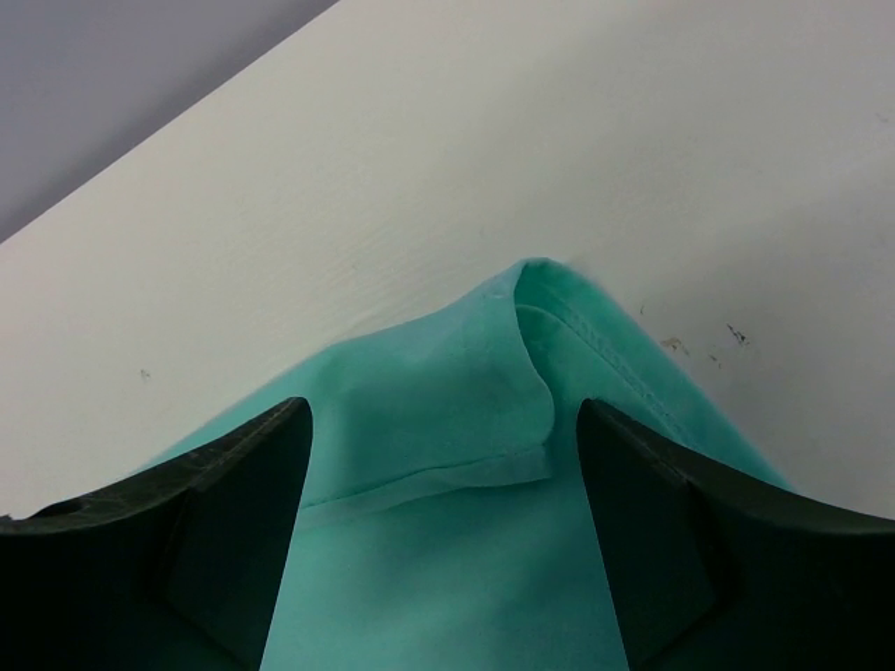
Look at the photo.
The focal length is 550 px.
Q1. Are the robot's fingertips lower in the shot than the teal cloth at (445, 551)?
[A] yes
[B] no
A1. [B] no

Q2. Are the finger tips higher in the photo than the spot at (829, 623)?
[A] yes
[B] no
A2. [A] yes

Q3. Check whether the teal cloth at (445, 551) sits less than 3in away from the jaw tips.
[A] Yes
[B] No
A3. [A] Yes

